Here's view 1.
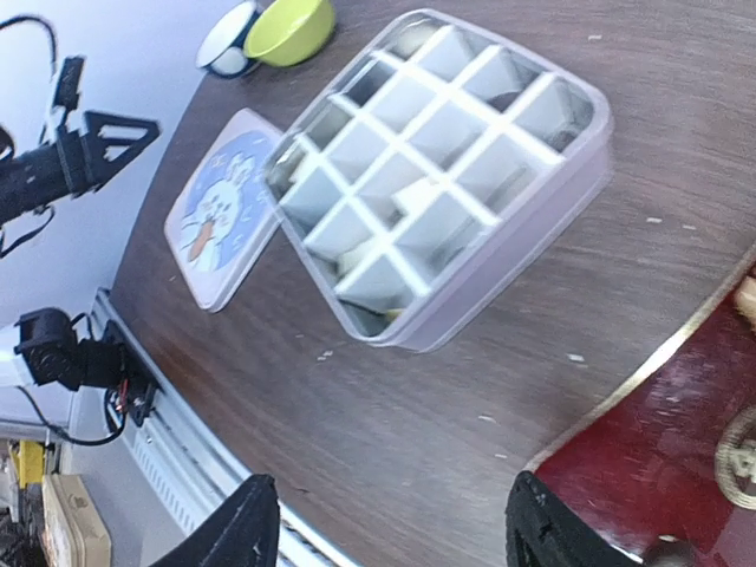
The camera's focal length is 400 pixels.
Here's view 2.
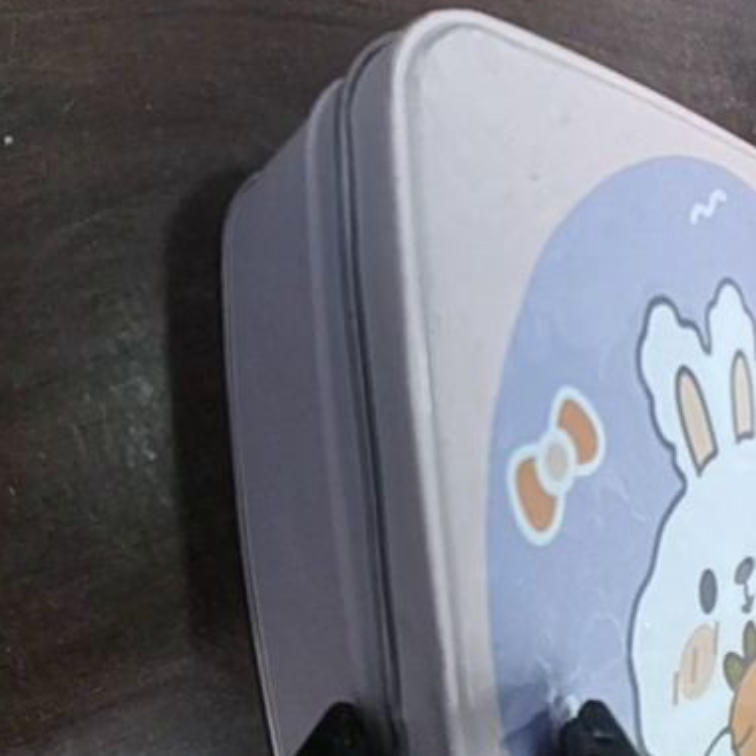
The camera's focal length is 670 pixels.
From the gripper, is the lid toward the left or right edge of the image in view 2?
right
